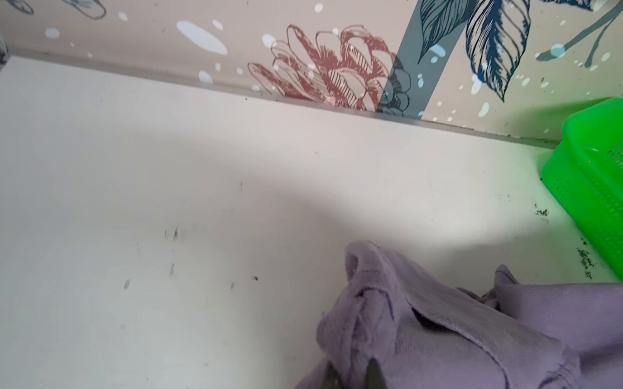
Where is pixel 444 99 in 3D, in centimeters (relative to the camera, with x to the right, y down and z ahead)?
(23.6, -15.8, 51.4)

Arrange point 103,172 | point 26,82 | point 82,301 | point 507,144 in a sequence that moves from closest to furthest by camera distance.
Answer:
point 82,301
point 103,172
point 26,82
point 507,144

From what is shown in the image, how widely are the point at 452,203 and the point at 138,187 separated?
414mm

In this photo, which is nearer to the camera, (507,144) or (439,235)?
(439,235)

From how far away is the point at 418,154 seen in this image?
0.476 metres

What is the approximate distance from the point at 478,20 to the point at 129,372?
56.3 cm

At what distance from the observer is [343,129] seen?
0.475 m

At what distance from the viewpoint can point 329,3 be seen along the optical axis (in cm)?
40.5

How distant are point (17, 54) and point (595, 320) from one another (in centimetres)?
75.2

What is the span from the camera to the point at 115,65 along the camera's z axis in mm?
485

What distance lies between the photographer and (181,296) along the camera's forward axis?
0.326m

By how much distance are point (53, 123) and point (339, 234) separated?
0.359m

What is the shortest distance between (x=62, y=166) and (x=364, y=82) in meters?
0.407

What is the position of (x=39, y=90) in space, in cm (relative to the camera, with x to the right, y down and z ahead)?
(-32.9, -11.9, 42.1)

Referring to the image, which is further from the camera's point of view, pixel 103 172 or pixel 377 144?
pixel 377 144

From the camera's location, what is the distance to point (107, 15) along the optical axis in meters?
0.430

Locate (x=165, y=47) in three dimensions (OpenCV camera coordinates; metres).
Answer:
(-0.201, -0.194, 0.461)

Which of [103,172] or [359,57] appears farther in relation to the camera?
[359,57]

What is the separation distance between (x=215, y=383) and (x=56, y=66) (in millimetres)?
426

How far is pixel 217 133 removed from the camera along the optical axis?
432 mm

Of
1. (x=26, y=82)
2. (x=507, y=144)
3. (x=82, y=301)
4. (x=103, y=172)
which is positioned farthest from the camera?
(x=507, y=144)

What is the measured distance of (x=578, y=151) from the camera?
1.314ft

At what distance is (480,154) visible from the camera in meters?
0.501
